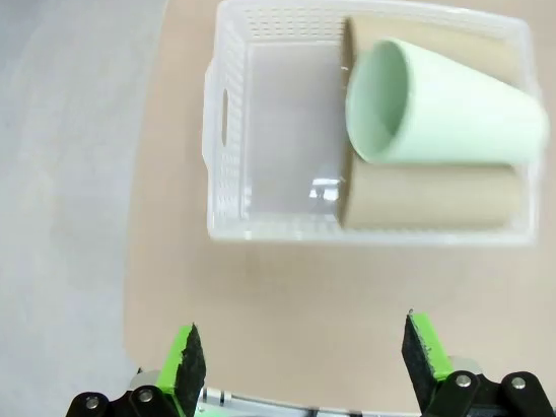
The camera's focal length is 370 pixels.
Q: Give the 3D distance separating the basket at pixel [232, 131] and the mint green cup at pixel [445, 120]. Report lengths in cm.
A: They're about 20.4 cm apart.
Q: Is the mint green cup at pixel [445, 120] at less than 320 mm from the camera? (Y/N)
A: Y
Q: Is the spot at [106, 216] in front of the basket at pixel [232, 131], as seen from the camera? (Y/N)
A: N
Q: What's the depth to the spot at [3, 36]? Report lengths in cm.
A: Looks like 134.8 cm.
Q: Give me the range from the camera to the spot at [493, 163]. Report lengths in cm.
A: Approximately 25.6 cm.
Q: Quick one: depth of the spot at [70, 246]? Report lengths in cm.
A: Looks like 131.9 cm.
